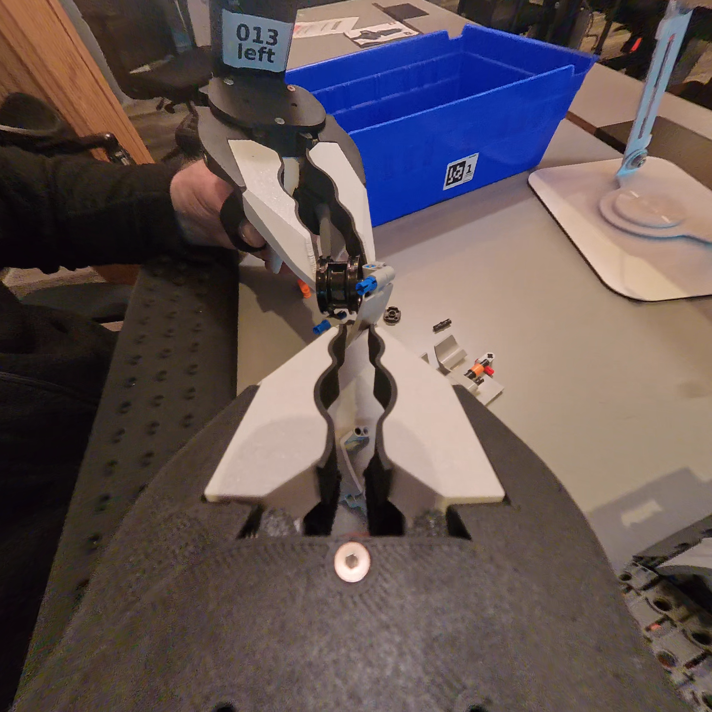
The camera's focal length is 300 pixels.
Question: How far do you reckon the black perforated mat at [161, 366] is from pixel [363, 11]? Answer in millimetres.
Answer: Roughly 1531 millimetres.

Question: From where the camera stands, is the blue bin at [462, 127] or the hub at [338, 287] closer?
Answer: The hub sits closer.

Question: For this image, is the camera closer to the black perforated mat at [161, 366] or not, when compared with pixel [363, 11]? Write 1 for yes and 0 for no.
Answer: 1

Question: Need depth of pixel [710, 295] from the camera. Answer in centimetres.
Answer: Depth: 25 centimetres.

